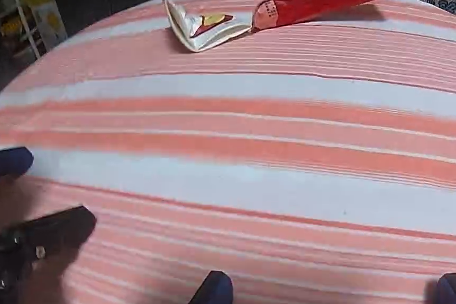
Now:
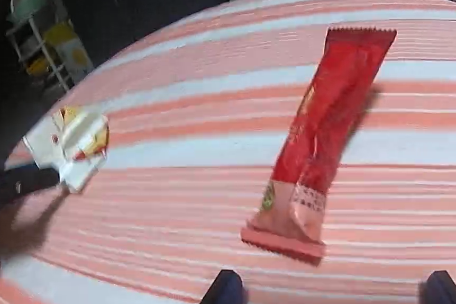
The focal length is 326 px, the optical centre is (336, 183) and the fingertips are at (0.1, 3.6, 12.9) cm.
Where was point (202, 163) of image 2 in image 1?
[171, 197]
